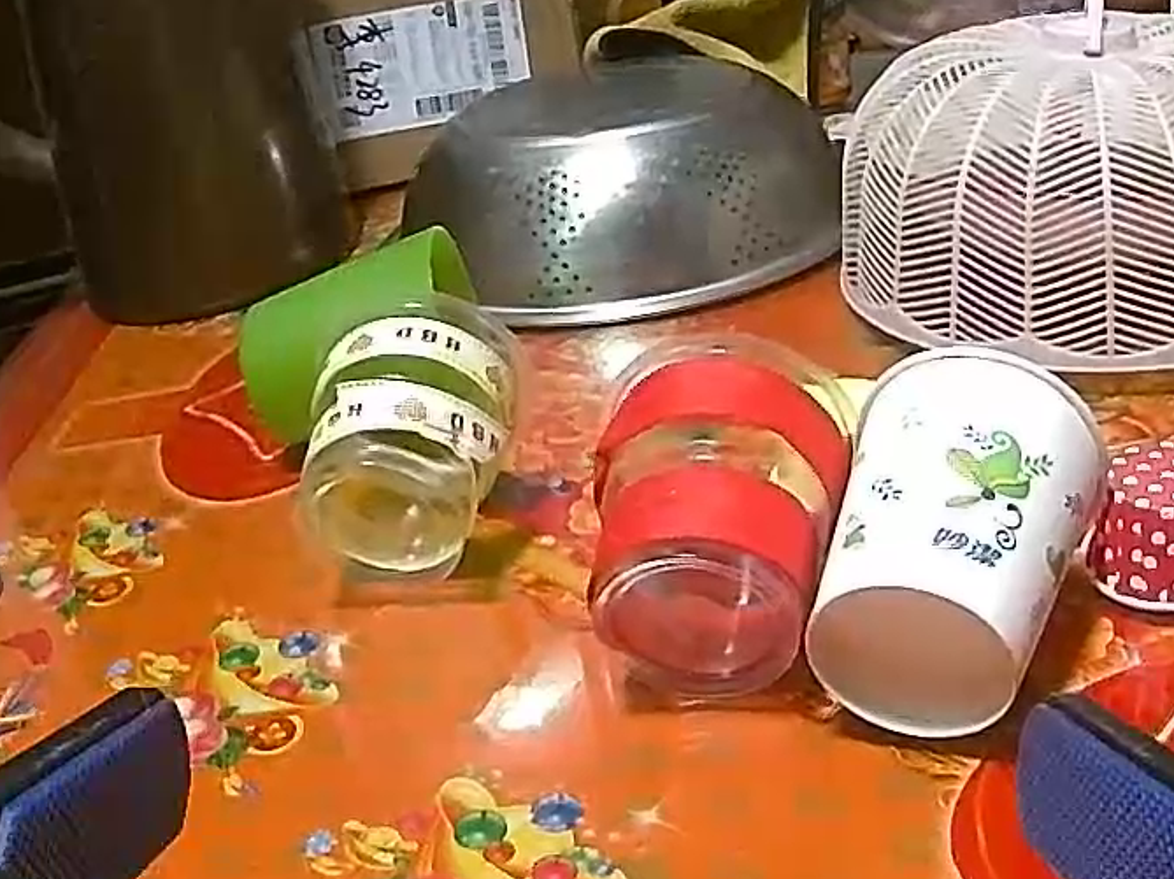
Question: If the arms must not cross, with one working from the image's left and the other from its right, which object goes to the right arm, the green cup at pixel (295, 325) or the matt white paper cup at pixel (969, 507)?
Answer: The matt white paper cup.

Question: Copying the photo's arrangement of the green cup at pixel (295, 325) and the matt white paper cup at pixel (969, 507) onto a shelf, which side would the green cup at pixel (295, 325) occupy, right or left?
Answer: Left.

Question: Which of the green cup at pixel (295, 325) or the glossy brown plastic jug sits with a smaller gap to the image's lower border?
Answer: The green cup.

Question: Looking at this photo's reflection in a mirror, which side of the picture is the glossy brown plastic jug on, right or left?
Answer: Right.

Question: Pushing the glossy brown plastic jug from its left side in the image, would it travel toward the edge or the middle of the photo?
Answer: The middle.

